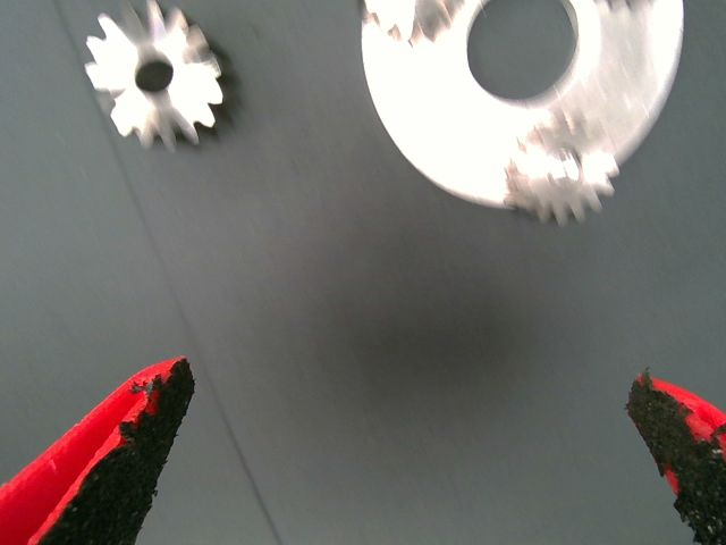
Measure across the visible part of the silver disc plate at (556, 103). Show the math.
True span ≈ 13.6 cm
Endpoints: (374, 103), (664, 103)
Span in pixels = 664 - 374 = 290 px
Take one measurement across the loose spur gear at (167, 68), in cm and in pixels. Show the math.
True span ≈ 4.3 cm
Endpoints: (112, 97), (208, 47)
Span in pixels = √((208 - 112)² + (97 - 47)²) = 108 px
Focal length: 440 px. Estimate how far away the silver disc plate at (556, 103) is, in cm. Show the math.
Depth = focal length · true span / span in pixels = 440 · 13.6 / 290 = 20.6 cm
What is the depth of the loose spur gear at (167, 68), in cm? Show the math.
Depth = focal length · true span / span in pixels = 440 · 4.3 / 108 = 17.5 cm
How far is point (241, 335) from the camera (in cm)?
23.3
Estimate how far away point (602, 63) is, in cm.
20.0
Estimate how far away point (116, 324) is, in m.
0.230
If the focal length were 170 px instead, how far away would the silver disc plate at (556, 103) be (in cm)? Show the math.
Depth = focal length · true span / span in pixels = 170 · 13.6 / 290 = 8.0 cm
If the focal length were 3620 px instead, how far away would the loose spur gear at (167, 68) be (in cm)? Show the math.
Depth = focal length · true span / span in pixels = 3620 · 4.3 / 108 = 144.1 cm
